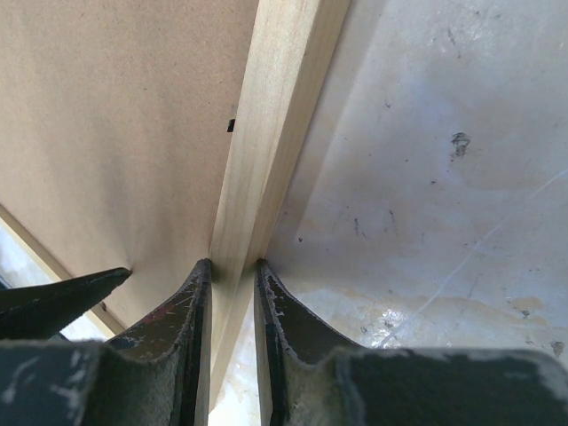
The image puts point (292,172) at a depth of 12.3 cm.
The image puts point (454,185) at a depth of 9.7 cm.
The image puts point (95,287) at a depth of 18.6 cm.
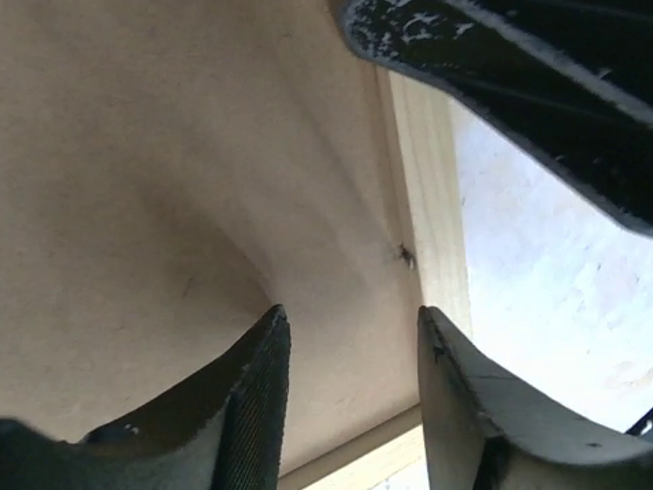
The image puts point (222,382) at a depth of 9.5 cm.
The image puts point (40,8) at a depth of 11.1 cm.
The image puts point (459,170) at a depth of 17.2 cm.
